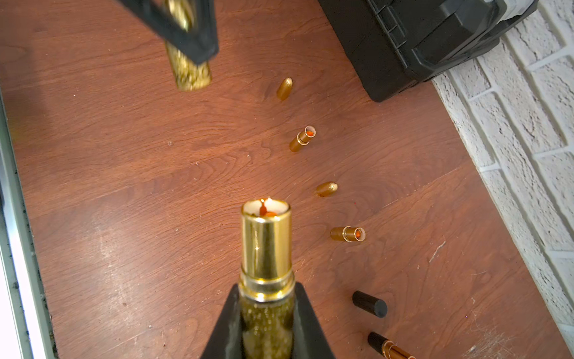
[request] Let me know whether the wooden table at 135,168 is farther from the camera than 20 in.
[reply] no
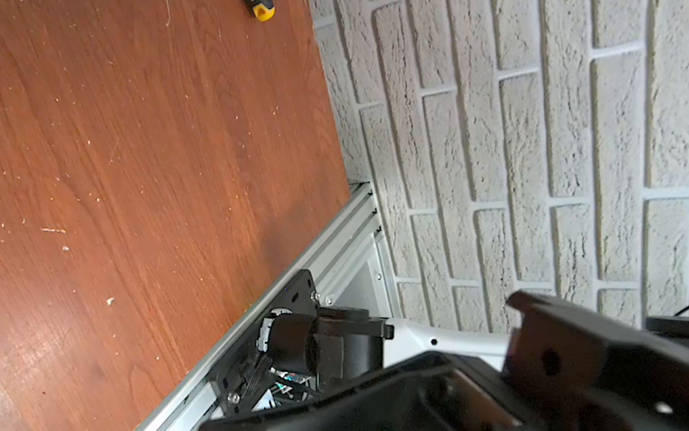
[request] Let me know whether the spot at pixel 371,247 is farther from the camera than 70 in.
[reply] no
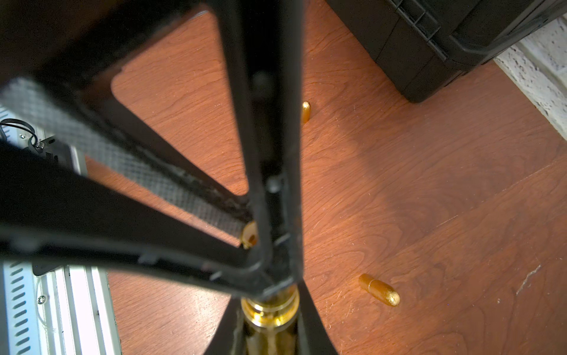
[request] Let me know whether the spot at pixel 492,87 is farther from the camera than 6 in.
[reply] yes
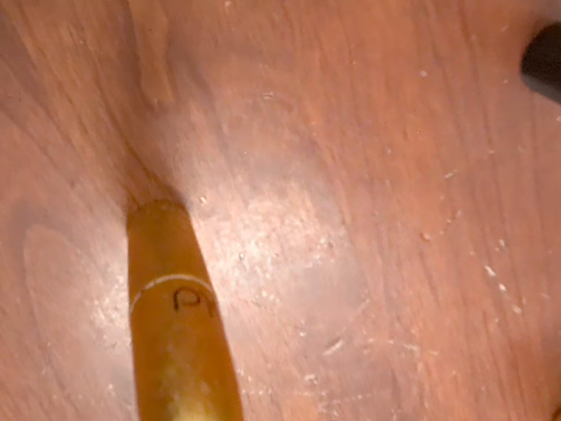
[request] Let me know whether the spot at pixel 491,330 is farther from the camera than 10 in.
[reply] no
